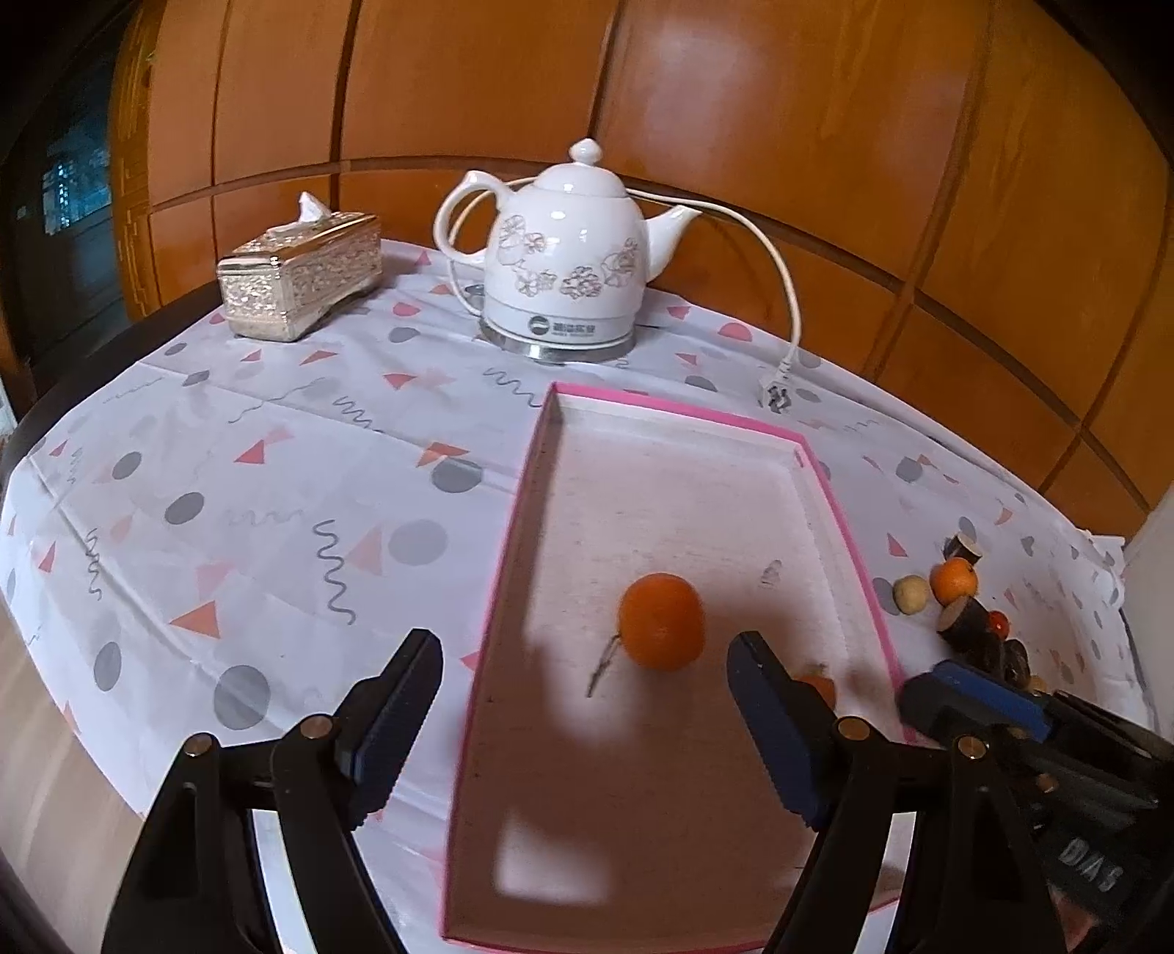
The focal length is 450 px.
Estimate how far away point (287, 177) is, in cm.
44.7
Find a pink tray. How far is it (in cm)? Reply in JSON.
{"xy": [621, 820], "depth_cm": 13.9}
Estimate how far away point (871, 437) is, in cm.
39.6
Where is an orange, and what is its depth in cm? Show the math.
Location: (662, 617)
Edge pixels: (661, 573), (661, 670)
Size in pixels = 670 - 573 = 97 px
True size ~ 3.9 cm
Distance = focal length * true size / size in pixels = 450 * 3.9 / 97 = 18.1 cm
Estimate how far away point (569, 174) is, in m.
0.300
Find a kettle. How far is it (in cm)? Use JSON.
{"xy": [572, 253], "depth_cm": 31.3}
